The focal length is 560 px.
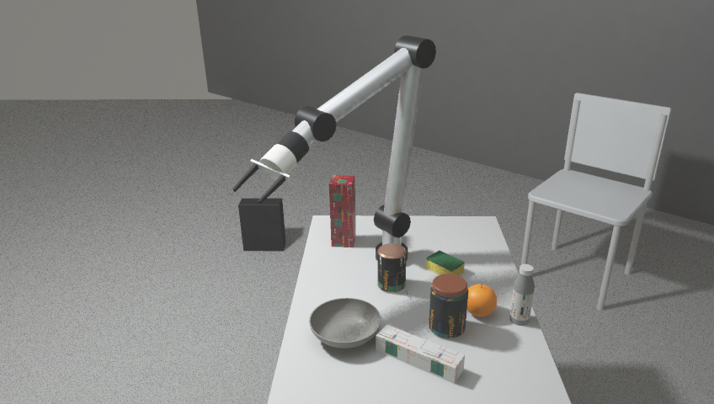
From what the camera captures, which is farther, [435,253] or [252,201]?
[252,201]

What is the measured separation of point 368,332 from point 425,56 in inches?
26.72

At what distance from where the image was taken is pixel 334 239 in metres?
1.654

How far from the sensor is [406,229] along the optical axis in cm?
154.1

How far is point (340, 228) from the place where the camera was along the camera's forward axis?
64.39 inches

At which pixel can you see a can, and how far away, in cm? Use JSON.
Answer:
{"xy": [391, 268], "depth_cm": 141.1}

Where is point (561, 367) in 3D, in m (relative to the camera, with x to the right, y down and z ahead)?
(0.803, 0.651, 2.194)

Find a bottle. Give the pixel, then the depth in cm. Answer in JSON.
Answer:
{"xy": [522, 296], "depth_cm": 128.5}

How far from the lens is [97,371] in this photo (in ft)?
7.249

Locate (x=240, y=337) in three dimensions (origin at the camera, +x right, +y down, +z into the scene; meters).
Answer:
(-0.498, 0.581, 2.382)

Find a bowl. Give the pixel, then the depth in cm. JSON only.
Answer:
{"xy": [344, 322], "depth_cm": 133.2}

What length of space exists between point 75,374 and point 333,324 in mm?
1417

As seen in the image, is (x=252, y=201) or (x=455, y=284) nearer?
(x=455, y=284)

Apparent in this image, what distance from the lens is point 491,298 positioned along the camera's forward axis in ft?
4.326

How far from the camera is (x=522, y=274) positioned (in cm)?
127.3

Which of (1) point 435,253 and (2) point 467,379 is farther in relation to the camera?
(1) point 435,253

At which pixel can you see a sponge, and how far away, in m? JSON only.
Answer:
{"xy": [444, 263], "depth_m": 1.505}

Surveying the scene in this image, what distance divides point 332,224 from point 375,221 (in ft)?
0.479

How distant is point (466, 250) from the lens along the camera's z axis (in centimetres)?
163.6

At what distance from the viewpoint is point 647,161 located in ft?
8.338

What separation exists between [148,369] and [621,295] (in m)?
2.121
